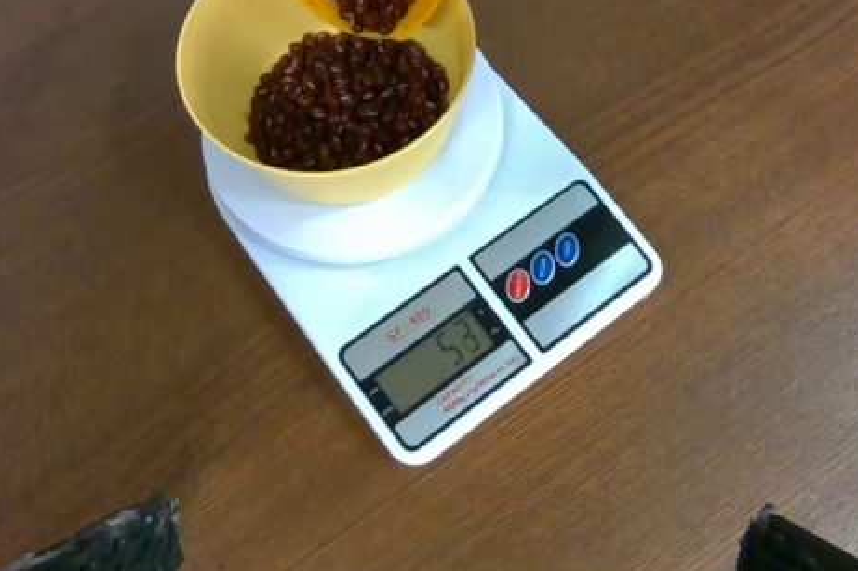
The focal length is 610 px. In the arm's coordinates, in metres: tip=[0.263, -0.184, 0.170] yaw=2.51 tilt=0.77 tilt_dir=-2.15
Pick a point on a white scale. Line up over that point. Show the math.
White scale: pixel (449, 283)
Where the gripper would land: (486, 532)
Error right in the image: about -0.017 m
Error up in the image: about 0.108 m
Image right, in the arm's axes = (cos(yaw), sin(yaw)) = (cos(2.51), sin(2.51)) = (-0.807, 0.590)
Image up, in the arm's axes = (-sin(yaw), cos(yaw)) = (-0.590, -0.807)
Move = error right * image right + error up * image up = -0.017 * (-0.807, 0.590) + 0.108 * (-0.590, -0.807) = (-0.050, -0.097) m
New position = tip + move = (0.263, -0.184) + (-0.050, -0.097) = (0.213, -0.281) m
Length of the move = sqrt((-0.050)^2 + (-0.097)^2) = 0.109 m
Lined up to begin with (within 0.02 m)? 0.109 >= 0.02, so no
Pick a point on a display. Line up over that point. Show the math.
Display: pixel (456, 345)
Where the gripper would land: (486, 532)
Error right in the image: about -0.013 m
Error up in the image: about 0.080 m
Image right, in the arm's axes = (cos(yaw), sin(yaw)) = (cos(2.51), sin(2.51)) = (-0.807, 0.590)
Image up, in the arm's axes = (-sin(yaw), cos(yaw)) = (-0.590, -0.807)
Move = error right * image right + error up * image up = -0.013 * (-0.807, 0.590) + 0.080 * (-0.590, -0.807) = (-0.037, -0.072) m
New position = tip + move = (0.263, -0.184) + (-0.037, -0.072) = (0.226, -0.256) m
Length of the move = sqrt((-0.037)^2 + (-0.072)^2) = 0.081 m
Lined up to begin with (within 0.02 m)? 0.081 >= 0.02, so no
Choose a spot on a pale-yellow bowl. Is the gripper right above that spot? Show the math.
Pale-yellow bowl: pixel (241, 26)
Where the gripper would land: (486, 532)
Error right in the image: about -0.107 m
Error up in the image: about 0.211 m
Image right, in the arm's axes = (cos(yaw), sin(yaw)) = (cos(2.51), sin(2.51)) = (-0.807, 0.590)
Image up, in the arm's axes = (-sin(yaw), cos(yaw)) = (-0.590, -0.807)
Move = error right * image right + error up * image up = -0.107 * (-0.807, 0.590) + 0.211 * (-0.590, -0.807) = (-0.038, -0.233) m
New position = tip + move = (0.263, -0.184) + (-0.038, -0.233) = (0.225, -0.417) m
Length of the move = sqrt((-0.038)^2 + (-0.233)^2) = 0.236 m
Lined up (within 0.02 m)? 0.236 >= 0.02, so no
